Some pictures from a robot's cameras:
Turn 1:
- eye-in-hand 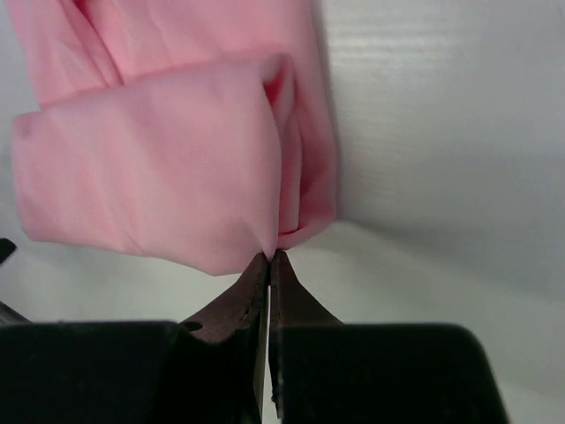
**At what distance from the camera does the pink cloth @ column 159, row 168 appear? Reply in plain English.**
The depth of the pink cloth @ column 159, row 168 is 166 millimetres.

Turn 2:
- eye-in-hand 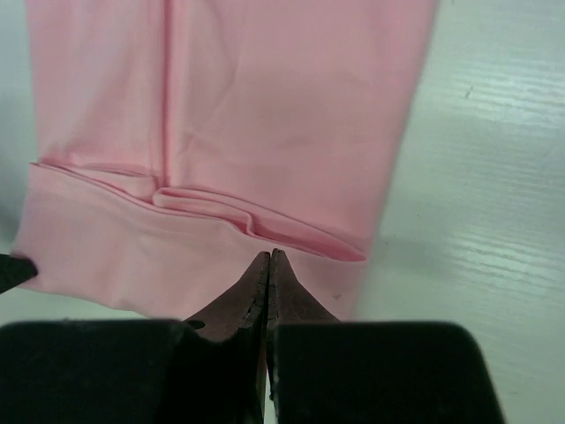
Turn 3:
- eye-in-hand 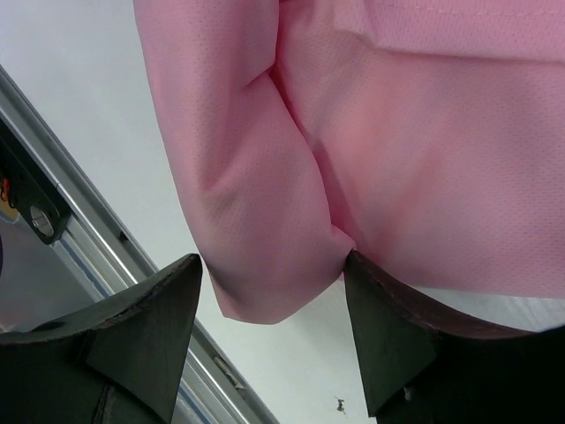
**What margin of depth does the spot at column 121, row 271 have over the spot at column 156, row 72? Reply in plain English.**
In this image, the spot at column 121, row 271 is behind the spot at column 156, row 72 by roughly 176 millimetres.

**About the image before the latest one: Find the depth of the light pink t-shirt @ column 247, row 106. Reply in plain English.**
Seen from the camera, the light pink t-shirt @ column 247, row 106 lies at a depth of 182 millimetres.

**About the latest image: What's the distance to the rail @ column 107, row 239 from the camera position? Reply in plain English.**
Along the camera's viewing axis, the rail @ column 107, row 239 is 287 millimetres out.

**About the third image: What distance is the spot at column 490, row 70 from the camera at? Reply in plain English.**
The spot at column 490, row 70 is at a depth of 99 millimetres.

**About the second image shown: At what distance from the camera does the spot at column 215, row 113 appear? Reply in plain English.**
The image puts the spot at column 215, row 113 at a depth of 188 millimetres.

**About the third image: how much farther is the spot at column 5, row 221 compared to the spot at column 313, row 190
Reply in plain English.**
From the viewpoint, the spot at column 5, row 221 is farther than the spot at column 313, row 190 by approximately 239 millimetres.

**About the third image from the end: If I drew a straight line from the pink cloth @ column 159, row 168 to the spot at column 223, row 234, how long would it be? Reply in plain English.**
A straight line from the pink cloth @ column 159, row 168 to the spot at column 223, row 234 would be 47 millimetres long.

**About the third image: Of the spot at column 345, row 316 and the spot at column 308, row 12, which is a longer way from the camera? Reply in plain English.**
Of the pair the spot at column 345, row 316 and the spot at column 308, row 12, the one farther out is the spot at column 345, row 316.

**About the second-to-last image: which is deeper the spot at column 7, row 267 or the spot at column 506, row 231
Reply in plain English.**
Of the spot at column 7, row 267 and the spot at column 506, row 231, the one sitting further away is the spot at column 7, row 267.

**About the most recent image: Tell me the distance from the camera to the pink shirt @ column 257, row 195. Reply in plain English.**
The pink shirt @ column 257, row 195 is at a depth of 126 millimetres.

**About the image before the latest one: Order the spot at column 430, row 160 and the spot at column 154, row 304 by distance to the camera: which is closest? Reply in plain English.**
Measured from the camera, the closer of the spot at column 430, row 160 and the spot at column 154, row 304 is the spot at column 430, row 160.

